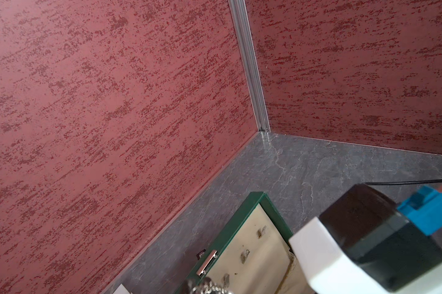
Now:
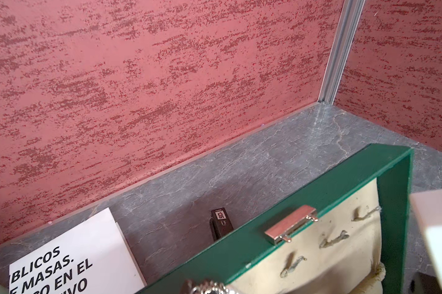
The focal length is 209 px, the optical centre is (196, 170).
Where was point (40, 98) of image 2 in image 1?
[53, 225]
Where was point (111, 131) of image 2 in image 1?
[107, 224]
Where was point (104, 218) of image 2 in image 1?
[121, 293]
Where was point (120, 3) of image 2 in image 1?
[90, 144]
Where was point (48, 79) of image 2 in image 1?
[56, 210]
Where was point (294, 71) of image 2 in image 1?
[229, 121]
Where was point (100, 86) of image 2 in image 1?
[91, 198]
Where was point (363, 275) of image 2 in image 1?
[286, 265]
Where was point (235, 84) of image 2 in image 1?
[188, 150]
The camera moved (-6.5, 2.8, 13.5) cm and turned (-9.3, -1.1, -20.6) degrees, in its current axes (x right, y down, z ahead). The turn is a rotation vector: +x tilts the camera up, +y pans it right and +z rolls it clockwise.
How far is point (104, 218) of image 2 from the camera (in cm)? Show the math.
In image 1: (121, 293)
Lens distortion: small, but non-square pixels can throw off triangulation
Estimated depth ~ 34.7 cm
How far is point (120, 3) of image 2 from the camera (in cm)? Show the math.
In image 1: (90, 144)
Lens distortion: small, but non-square pixels can throw off triangulation
Estimated depth ~ 30.7 cm
